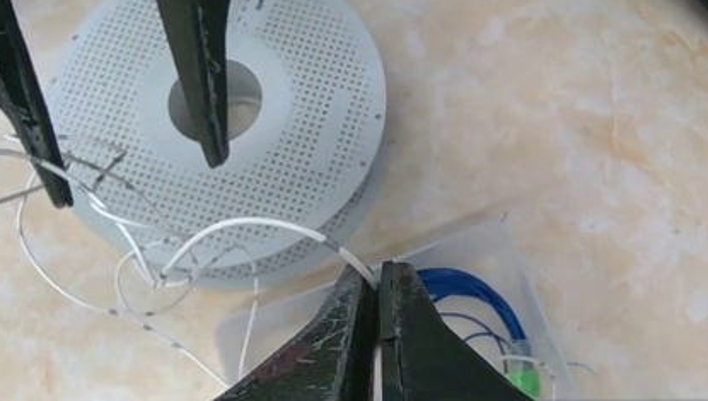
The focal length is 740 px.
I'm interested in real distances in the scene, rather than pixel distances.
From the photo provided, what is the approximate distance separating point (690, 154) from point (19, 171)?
44.4cm

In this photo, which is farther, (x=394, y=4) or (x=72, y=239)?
(x=394, y=4)

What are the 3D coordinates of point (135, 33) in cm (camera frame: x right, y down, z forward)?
(-13.0, -10.1, 44.9)

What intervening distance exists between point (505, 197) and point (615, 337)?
0.360 ft

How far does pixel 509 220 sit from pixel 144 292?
0.234 m

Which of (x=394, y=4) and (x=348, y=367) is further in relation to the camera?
(x=394, y=4)

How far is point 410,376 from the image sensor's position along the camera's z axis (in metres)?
0.089

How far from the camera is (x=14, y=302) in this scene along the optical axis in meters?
0.473

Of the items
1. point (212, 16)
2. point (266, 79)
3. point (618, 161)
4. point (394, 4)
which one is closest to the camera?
point (212, 16)

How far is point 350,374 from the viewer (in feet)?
0.299

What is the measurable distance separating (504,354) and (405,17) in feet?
0.792

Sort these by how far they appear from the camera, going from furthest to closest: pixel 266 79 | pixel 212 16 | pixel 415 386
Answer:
pixel 266 79
pixel 212 16
pixel 415 386

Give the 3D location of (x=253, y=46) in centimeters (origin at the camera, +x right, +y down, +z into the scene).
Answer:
(-5.9, -9.2, 44.3)

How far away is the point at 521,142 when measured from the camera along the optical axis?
1.592 ft

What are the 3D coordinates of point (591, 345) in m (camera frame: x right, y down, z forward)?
(0.145, 0.088, 0.444)

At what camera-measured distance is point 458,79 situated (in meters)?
0.502

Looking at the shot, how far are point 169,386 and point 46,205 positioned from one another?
14.5cm

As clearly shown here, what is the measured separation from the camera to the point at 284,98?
0.432 meters

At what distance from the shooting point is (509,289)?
1.492 ft

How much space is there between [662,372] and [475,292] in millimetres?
123

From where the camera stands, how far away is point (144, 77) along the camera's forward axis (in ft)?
1.442

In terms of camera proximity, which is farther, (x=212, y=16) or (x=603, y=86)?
(x=603, y=86)

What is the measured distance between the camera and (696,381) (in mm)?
434
